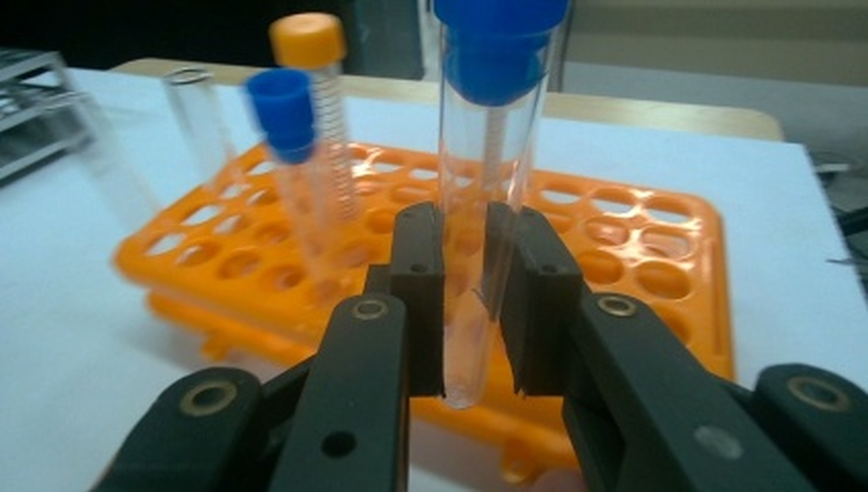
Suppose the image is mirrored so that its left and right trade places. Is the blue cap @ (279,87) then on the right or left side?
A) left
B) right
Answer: B)
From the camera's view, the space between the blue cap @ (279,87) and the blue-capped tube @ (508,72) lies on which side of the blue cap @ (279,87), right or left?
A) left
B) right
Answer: B)
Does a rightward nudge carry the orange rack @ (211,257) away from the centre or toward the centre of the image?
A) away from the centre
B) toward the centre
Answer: B)
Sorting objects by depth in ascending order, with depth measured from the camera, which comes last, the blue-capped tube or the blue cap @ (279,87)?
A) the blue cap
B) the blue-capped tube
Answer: A)
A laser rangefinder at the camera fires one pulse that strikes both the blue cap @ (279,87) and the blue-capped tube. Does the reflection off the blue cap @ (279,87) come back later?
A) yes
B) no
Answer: A)
